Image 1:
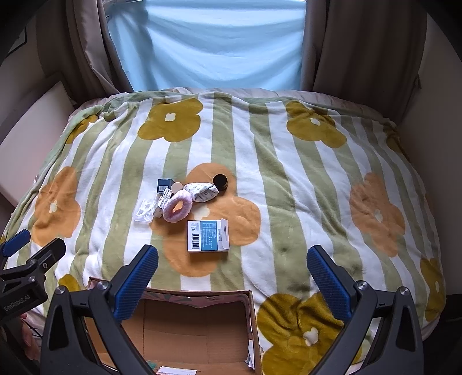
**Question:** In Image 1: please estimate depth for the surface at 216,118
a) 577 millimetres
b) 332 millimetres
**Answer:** a

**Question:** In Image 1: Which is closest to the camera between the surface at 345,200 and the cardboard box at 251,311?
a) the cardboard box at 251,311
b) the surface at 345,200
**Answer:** a

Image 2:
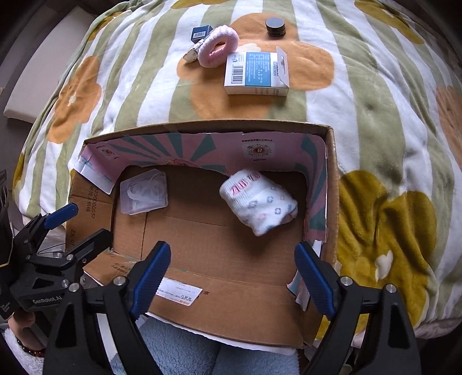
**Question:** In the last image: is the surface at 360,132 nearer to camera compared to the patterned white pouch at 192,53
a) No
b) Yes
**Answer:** b

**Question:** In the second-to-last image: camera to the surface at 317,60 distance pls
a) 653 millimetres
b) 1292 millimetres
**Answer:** a

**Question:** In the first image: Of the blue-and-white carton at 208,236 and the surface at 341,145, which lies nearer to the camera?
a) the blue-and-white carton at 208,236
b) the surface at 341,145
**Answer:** a

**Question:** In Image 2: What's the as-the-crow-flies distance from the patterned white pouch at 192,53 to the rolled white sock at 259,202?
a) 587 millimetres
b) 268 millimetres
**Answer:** b

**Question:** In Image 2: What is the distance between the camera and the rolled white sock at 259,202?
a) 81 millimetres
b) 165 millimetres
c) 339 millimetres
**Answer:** b

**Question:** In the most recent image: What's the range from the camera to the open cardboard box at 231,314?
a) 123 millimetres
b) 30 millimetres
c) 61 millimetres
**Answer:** a

